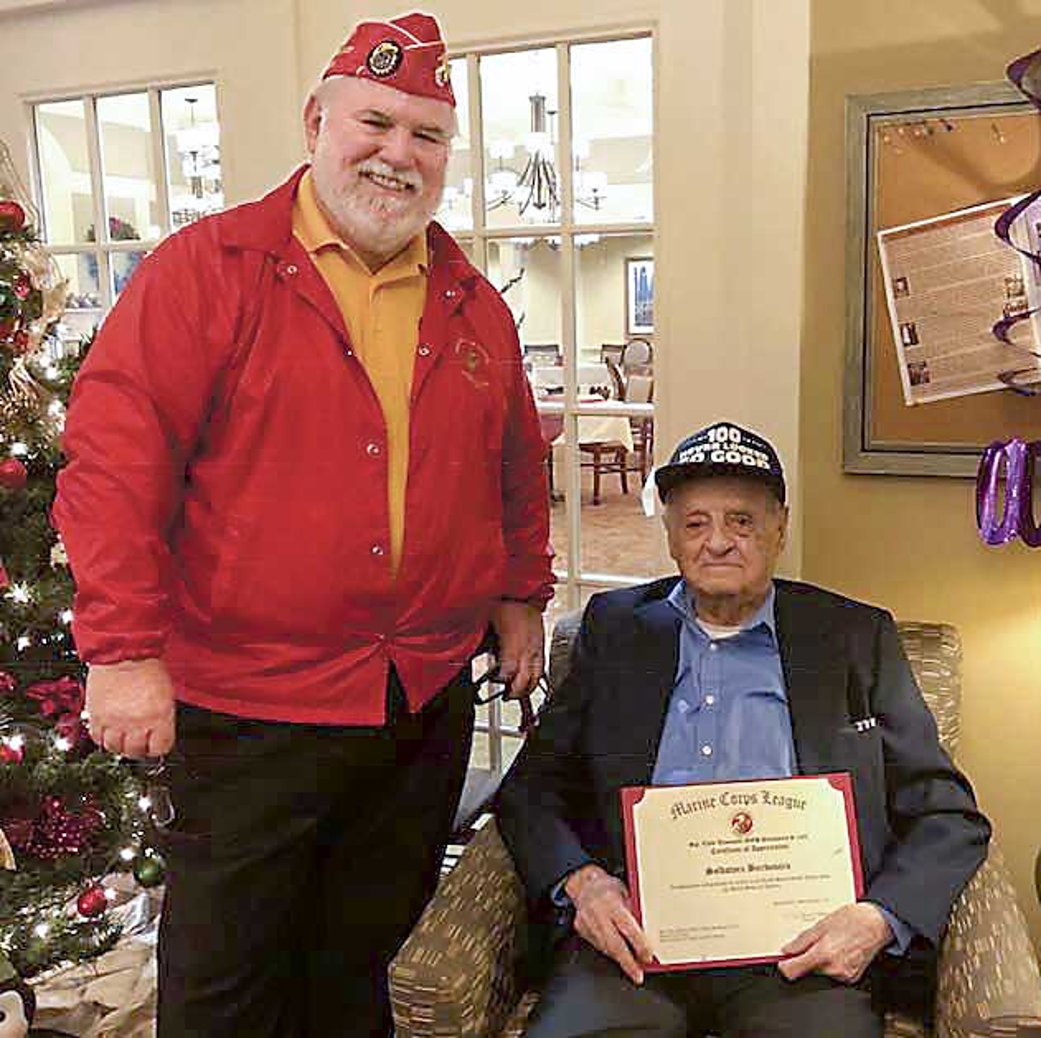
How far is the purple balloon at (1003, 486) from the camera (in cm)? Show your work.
Endpoints: (1008, 440), (1007, 545)
Physical span: about 15.0 cm
Span in the image = sqrt((1008 - 1007)^2 + (545 - 440)^2) = 105 px
Focal length: about 1220 px
Depth = focal length * physical span / span in the image = 1220 * 15.0 / 105 = 174.3 cm
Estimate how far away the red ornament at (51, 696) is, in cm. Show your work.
Endpoints: (26, 696), (83, 696)
Physical span: about 9.5 cm
Span in the image = 83 - 26 = 57 px
Depth = focal length * physical span / span in the image = 1220 * 9.5 / 57 = 203.3 cm
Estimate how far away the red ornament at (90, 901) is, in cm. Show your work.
Endpoints: (93, 884), (93, 918)
Physical span: about 5.7 cm
Span in the image = 918 - 884 = 34 px
Depth = focal length * physical span / span in the image = 1220 * 5.7 / 34 = 204.5 cm
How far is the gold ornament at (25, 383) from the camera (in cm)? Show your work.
Endpoints: (22, 358), (21, 408)
Physical span: about 8.1 cm
Span in the image = sqrt((22 - 21)^2 + (408 - 358)^2) = 50 px
Depth = focal length * physical span / span in the image = 1220 * 8.1 / 50 = 197.6 cm
